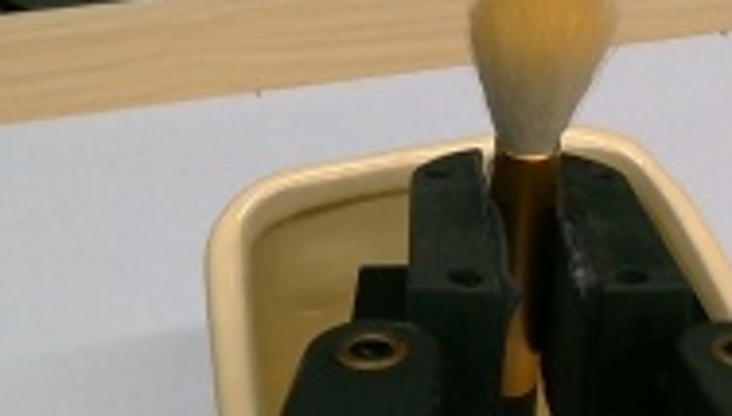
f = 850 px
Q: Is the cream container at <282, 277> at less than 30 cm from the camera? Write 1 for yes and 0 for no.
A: 1
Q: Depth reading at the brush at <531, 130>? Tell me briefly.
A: It's 9.5 cm away.
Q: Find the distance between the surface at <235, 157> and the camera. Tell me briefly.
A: It's roughly 30.4 cm from the lens.
